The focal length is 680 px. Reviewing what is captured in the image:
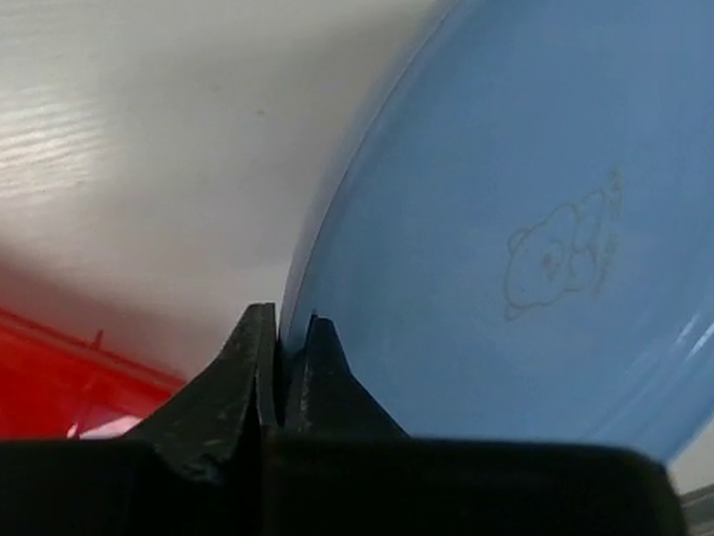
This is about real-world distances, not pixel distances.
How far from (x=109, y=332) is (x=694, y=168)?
24.8 centimetres

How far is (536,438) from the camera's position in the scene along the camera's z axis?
0.698ft

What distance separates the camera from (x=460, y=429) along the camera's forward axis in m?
0.192

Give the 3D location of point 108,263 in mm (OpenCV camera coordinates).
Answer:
(-115, -2, 307)

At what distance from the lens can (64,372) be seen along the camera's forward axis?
0.250 m

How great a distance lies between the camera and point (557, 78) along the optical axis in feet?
0.529

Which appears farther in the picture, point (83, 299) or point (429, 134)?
point (83, 299)

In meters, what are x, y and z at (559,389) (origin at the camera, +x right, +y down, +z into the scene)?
(0.062, 0.038, 0.214)

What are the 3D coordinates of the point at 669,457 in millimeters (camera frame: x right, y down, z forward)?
(104, 63, 232)

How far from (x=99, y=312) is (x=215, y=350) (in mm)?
58

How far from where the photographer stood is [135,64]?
29.4 cm

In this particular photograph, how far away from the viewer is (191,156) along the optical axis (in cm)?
31.0

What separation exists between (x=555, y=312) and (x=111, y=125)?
20.7 centimetres

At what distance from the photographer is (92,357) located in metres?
0.254

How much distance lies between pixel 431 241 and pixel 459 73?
0.129ft

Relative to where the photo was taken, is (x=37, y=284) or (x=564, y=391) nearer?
(x=564, y=391)

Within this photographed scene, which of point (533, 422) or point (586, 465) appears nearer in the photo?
point (586, 465)

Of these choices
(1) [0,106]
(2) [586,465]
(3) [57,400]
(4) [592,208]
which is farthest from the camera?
(3) [57,400]

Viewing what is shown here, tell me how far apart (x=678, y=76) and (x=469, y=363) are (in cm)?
9.4

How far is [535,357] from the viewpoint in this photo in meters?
0.203

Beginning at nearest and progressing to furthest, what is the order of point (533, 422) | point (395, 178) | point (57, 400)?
point (395, 178), point (533, 422), point (57, 400)

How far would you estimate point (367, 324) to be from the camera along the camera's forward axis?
0.158 meters
